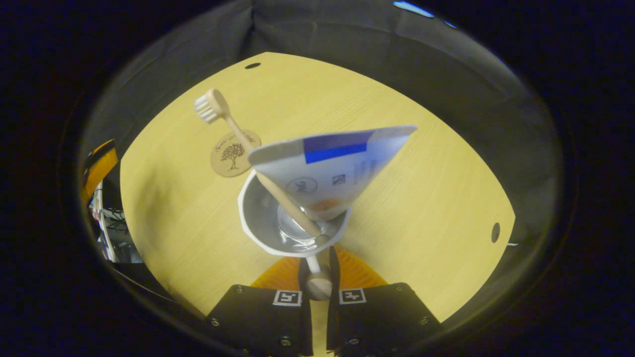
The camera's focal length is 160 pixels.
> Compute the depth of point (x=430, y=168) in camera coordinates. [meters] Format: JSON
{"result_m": 0.245}
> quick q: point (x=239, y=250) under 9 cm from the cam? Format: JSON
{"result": false}
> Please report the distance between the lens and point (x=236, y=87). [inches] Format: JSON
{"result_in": 12.9}
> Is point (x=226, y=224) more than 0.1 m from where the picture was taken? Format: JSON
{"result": true}
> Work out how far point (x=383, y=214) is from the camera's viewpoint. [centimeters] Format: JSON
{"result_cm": 22.2}
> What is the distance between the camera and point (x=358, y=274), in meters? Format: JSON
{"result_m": 0.094}
